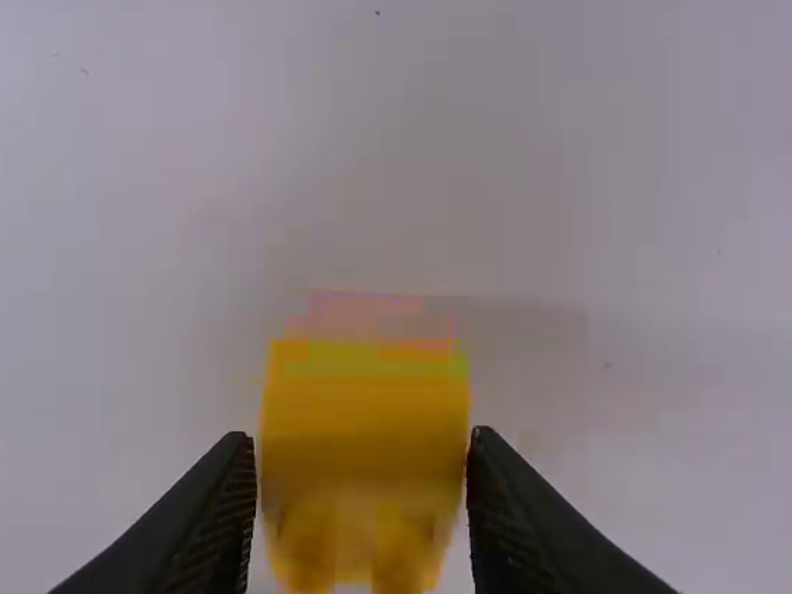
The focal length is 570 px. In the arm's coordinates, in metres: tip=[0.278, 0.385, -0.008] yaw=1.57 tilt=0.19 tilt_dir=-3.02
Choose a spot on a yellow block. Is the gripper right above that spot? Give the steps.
Yellow block: at (366, 413)
Going straight down, the gripper lands at: (360, 460)
Offset right in the image ≈ 0.001 m
Offset up in the image ≈ 0.011 m
Image right, in the arm's axes = (cos(yaw), sin(yaw)) = (cos(1.57), sin(1.57)) = (0.001, 1.000)
Image up, in the arm's axes = (-sin(yaw), cos(yaw)) = (-1.000, 0.001)
Move = offset right * image right + offset up * image up = 0.001 * (0.001, 1.000) + 0.011 * (-1.000, 0.001) = (-0.011, 0.001) m
Target = tip + move = (0.278, 0.385) + (-0.011, 0.001) = (0.267, 0.386) m
Length of the move = sqrt((-0.011)^2 + 0.001^2) = 0.011 m
Lined up (within 0.02 m)? 0.011 < 0.02, so yes
